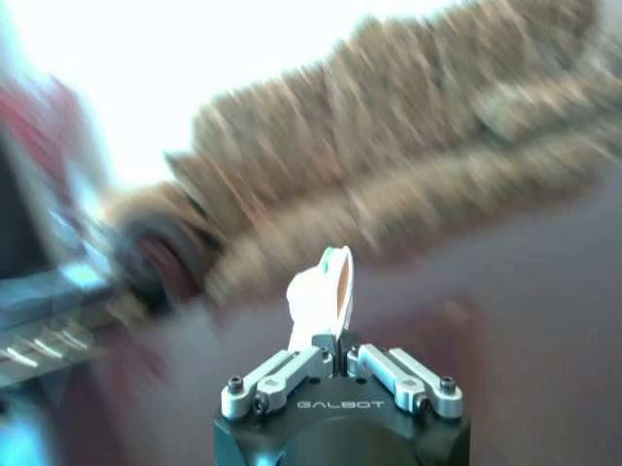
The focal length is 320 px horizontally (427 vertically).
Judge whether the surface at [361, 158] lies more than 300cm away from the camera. No
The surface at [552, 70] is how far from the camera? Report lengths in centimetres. The depth is 142.6cm.
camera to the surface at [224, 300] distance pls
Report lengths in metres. The depth is 1.020m.
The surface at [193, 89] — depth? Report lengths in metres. The surface at [193, 89] sits about 1.817m away.
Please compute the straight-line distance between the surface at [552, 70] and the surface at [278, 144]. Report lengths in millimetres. The distance is about 1289mm.
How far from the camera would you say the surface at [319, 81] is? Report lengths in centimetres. 156.0cm, roughly.
